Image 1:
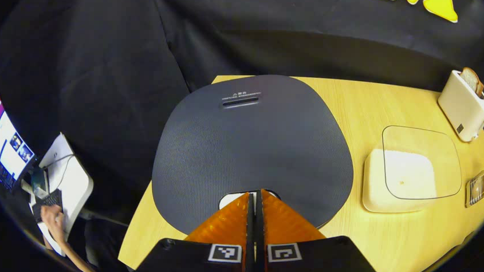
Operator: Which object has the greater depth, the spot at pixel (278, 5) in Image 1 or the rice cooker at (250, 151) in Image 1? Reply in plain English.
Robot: Looks like the spot at pixel (278, 5) in Image 1.
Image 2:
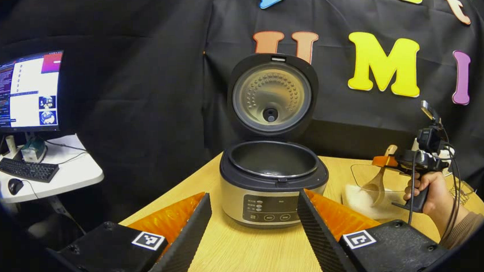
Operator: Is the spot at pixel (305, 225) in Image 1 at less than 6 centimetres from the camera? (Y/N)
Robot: N
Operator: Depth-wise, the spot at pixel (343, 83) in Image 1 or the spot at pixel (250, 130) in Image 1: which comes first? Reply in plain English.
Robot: the spot at pixel (250, 130) in Image 1
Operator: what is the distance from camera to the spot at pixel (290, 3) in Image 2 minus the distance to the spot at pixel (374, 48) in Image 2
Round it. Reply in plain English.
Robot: Estimated 14 centimetres.
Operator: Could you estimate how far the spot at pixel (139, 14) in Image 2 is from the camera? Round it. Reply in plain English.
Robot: Close to 57 centimetres.
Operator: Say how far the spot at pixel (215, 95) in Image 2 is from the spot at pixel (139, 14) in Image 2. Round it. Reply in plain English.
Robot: I get 64 centimetres.
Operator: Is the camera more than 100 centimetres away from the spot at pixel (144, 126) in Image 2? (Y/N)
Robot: N
